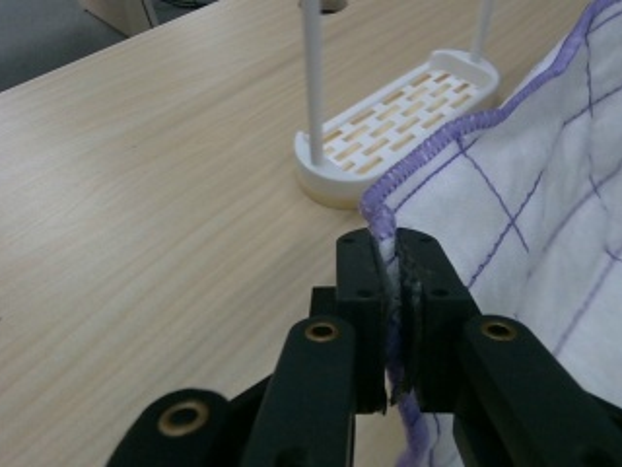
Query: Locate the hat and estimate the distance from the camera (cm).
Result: no hat in view
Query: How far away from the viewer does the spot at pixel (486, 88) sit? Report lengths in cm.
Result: 27.8
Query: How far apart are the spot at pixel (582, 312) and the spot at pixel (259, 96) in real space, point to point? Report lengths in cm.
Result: 26.1
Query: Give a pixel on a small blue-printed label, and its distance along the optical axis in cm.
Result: not visible
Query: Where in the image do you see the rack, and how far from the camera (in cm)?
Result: (395, 117), 28.4 centimetres
